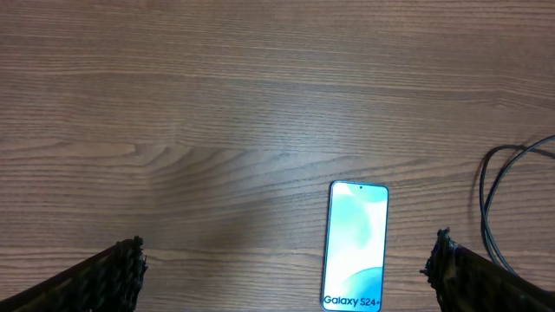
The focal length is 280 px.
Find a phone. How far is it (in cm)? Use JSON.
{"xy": [357, 219], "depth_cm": 35.0}
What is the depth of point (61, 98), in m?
0.33
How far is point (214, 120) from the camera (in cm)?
35.0
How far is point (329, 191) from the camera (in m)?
0.36
